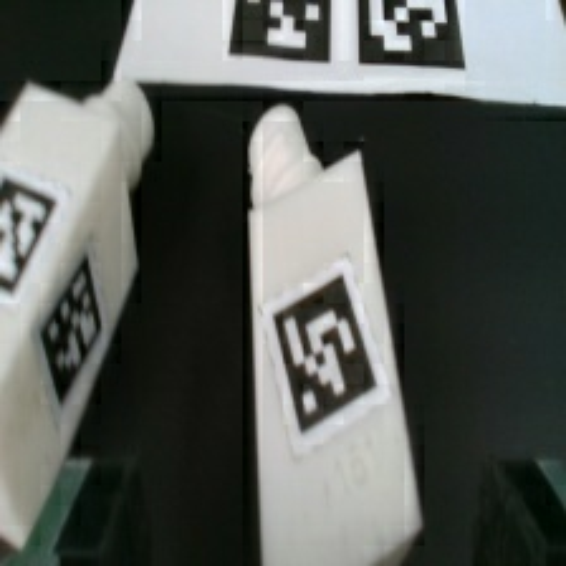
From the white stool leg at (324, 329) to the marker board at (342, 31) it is 12.0 centimetres.
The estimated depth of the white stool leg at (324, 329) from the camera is 9.9 centimetres.
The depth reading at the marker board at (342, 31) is 19.2 centimetres.
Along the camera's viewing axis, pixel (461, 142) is 16.8 centimetres out.
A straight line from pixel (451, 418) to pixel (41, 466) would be 12.6 centimetres long.
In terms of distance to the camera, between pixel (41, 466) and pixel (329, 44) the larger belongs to pixel (329, 44).
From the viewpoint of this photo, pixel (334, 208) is 11.1 centimetres away.
